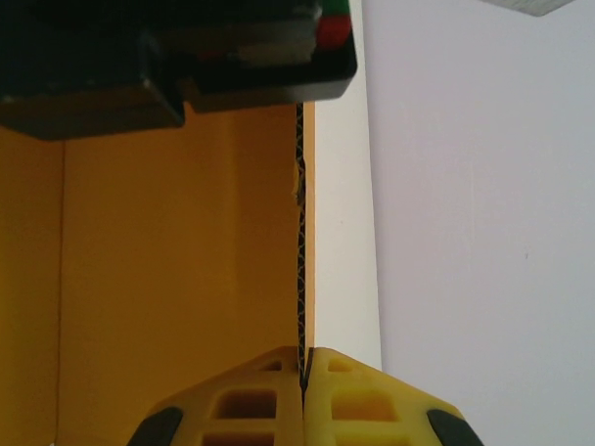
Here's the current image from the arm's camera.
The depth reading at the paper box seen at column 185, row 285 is 5.4 in.
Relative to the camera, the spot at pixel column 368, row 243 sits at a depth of 18.8 in.
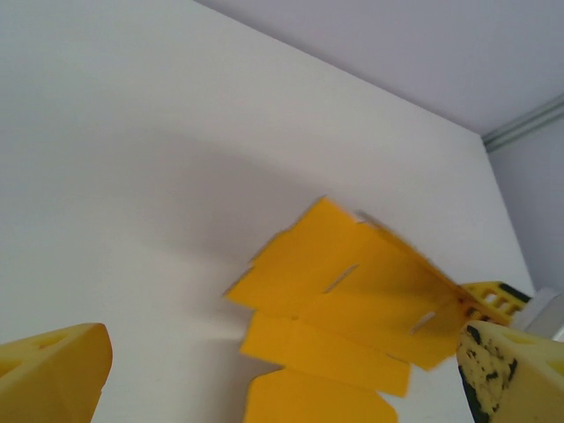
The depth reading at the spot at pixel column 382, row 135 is 21.6 in.
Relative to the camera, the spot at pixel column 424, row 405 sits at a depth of 15.4 in.
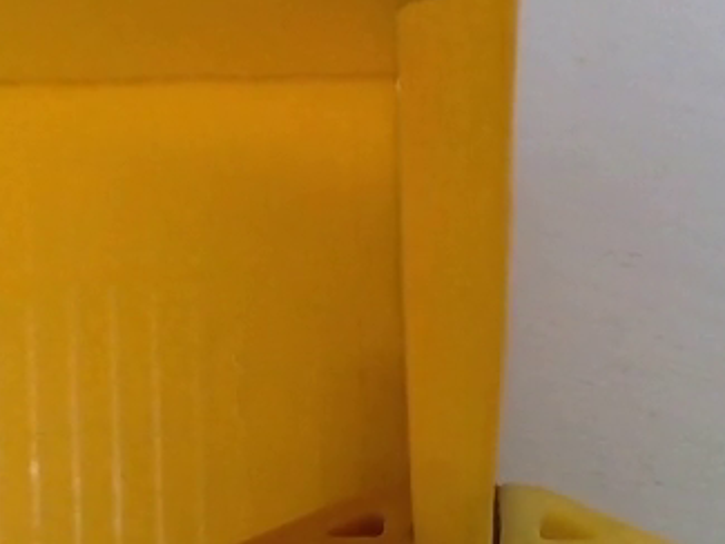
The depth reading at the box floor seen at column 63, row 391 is 4.6 in.
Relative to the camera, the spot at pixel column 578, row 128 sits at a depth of 4.4 in.
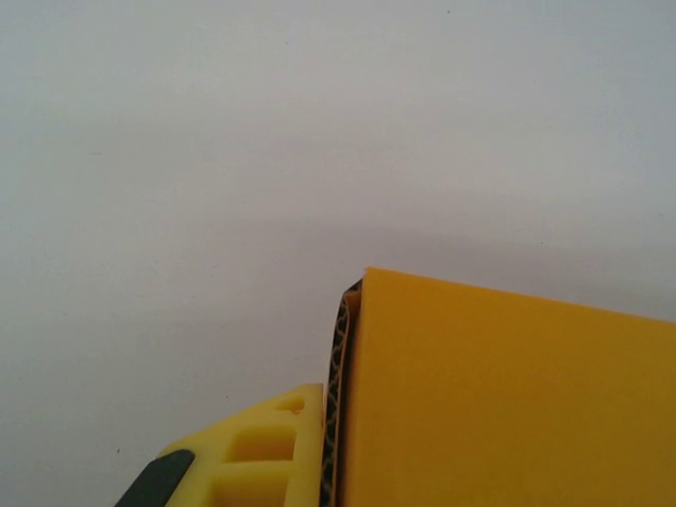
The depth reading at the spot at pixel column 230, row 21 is 9.8 in.
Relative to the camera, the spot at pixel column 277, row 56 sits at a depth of 9.3 in.
